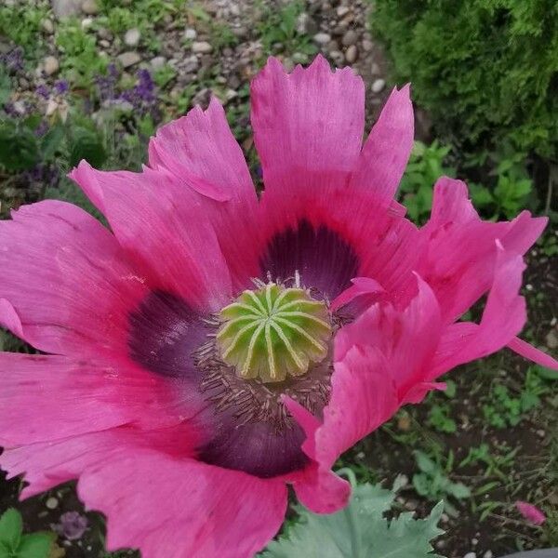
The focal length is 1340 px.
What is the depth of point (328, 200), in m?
0.480
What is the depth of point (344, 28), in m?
1.003
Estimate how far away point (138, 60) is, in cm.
100.6
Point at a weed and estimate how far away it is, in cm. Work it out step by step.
Position in the image: (437, 480)
Edge pixels: (414, 453), (459, 499)
Span in the image = √((459 − 414)² + (499 − 453)²) = 64 px
Real span ≈ 3.8 cm
Depth = focal length × real span ÷ span in the image = 1340 × 3.8 ÷ 64 = 79.6 cm
